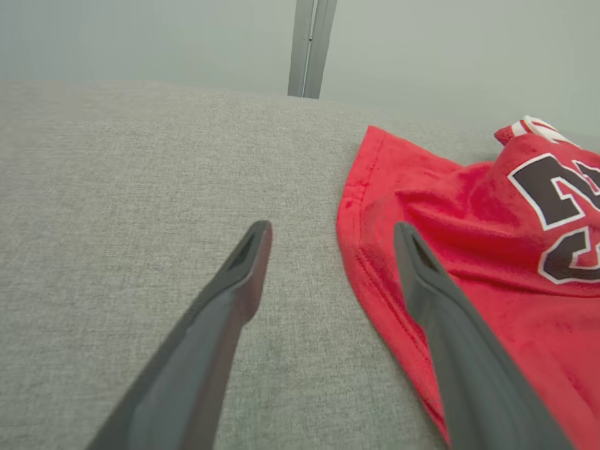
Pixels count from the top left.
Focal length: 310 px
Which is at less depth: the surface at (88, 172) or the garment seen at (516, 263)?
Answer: The garment seen at (516, 263).
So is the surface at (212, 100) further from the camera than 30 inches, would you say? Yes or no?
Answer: No.
